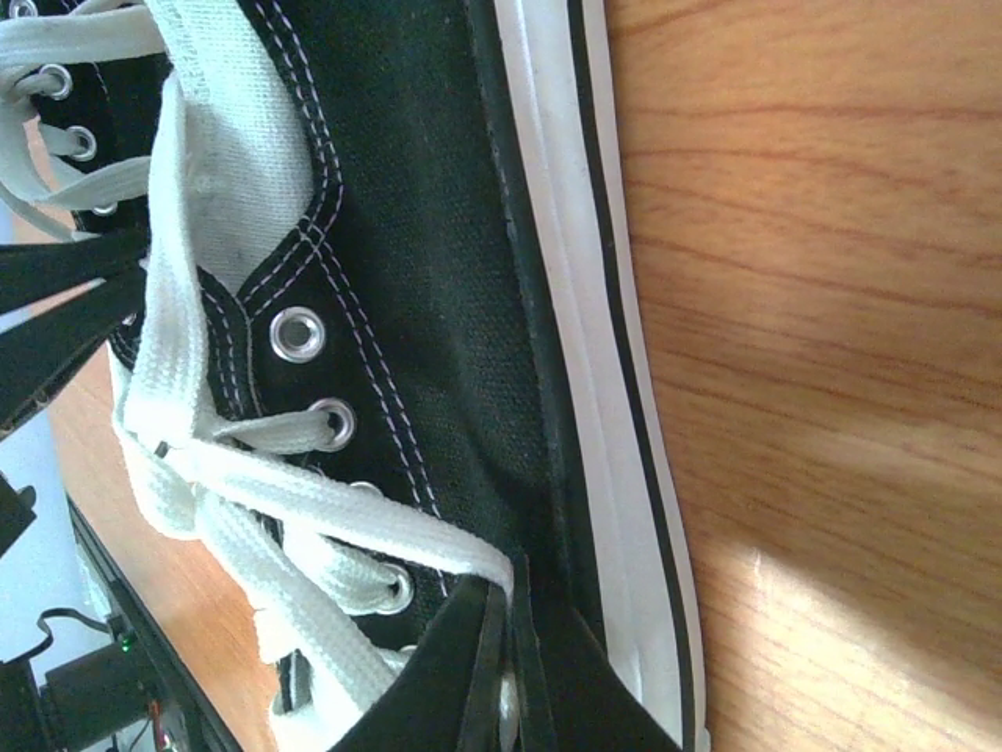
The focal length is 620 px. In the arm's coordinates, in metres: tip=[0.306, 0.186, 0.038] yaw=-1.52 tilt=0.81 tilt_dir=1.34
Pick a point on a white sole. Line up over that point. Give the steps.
White sole: at (663, 674)
Where the gripper would land: (622, 528)
Offset right in the image ~ 0.018 m
Offset up in the image ~ -0.014 m
Image right, in the arm's axes = (cos(yaw), sin(yaw)) = (cos(-1.52), sin(-1.52)) = (0.051, -0.999)
Image up, in the arm's axes = (-sin(yaw), cos(yaw)) = (0.999, 0.051)
Move = offset right * image right + offset up * image up = 0.018 * (0.051, -0.999) + (-0.014) * (0.999, 0.051) = (-0.013, -0.019) m
Goal = tip + move = (0.306, 0.186) + (-0.013, -0.019) = (0.293, 0.167) m
Distance to move = sqrt((-0.013)**2 + (-0.019)**2) = 0.023 m
Lined up before moving (within 0.02 m)? 0.023 >= 0.02, so no
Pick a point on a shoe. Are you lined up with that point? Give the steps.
Shoe: at (367, 314)
Where the gripper would land: (622, 528)
Offset right in the image ~ -0.042 m
Offset up in the image ~ 0.038 m
Image right, in the arm's axes = (cos(yaw), sin(yaw)) = (cos(-1.52), sin(-1.52)) = (0.051, -0.999)
Image up, in the arm's axes = (-sin(yaw), cos(yaw)) = (0.999, 0.051)
Move = offset right * image right + offset up * image up = -0.042 * (0.051, -0.999) + 0.038 * (0.999, 0.051) = (0.036, 0.044) m
Goal = tip + move = (0.306, 0.186) + (0.036, 0.044) = (0.342, 0.230) m
Distance to move = sqrt(0.036**2 + 0.044**2) = 0.057 m
Lined up (within 0.02 m)? 0.057 >= 0.02, so no
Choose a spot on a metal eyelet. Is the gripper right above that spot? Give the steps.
Metal eyelet: at (298, 329)
Where the gripper would land: (622, 528)
Offset right in the image ~ -0.049 m
Offset up in the image ~ 0.036 m
Image right, in the arm's axes = (cos(yaw), sin(yaw)) = (cos(-1.52), sin(-1.52)) = (0.051, -0.999)
Image up, in the arm's axes = (-sin(yaw), cos(yaw)) = (0.999, 0.051)
Move = offset right * image right + offset up * image up = -0.049 * (0.051, -0.999) + 0.036 * (0.999, 0.051) = (0.033, 0.051) m
Goal = tip + move = (0.306, 0.186) + (0.033, 0.051) = (0.339, 0.237) m
Distance to move = sqrt(0.033**2 + 0.051**2) = 0.061 m
Lined up (within 0.02 m)? 0.061 >= 0.02, so no
